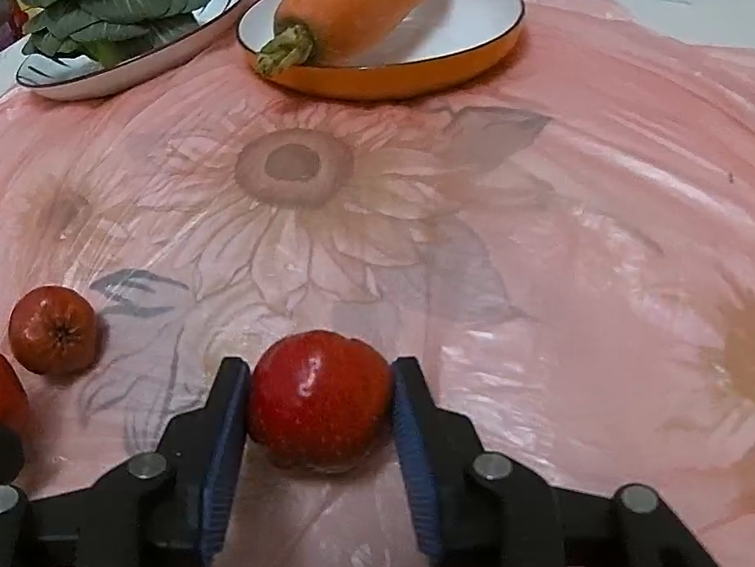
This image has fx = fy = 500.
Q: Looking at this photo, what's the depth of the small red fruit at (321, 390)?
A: ~4.0in.
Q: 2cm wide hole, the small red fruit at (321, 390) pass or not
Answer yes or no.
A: No.
